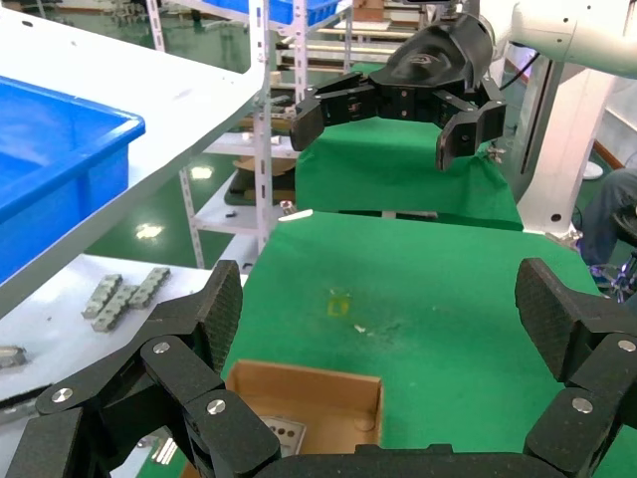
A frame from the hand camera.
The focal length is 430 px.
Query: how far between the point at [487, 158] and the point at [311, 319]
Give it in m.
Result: about 0.905 m
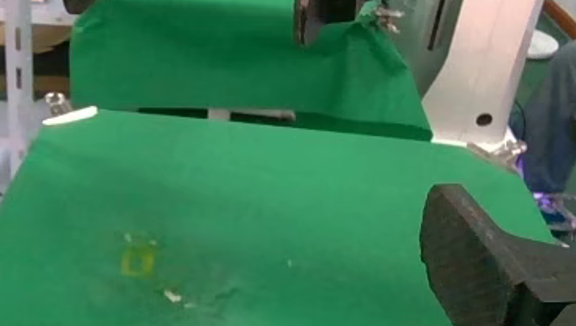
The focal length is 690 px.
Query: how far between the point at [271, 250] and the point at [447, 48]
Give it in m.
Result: about 1.392 m
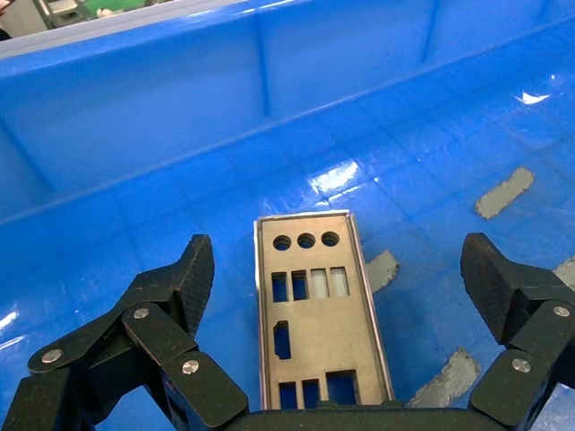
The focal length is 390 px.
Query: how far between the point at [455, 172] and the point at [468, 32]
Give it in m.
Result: about 0.126 m
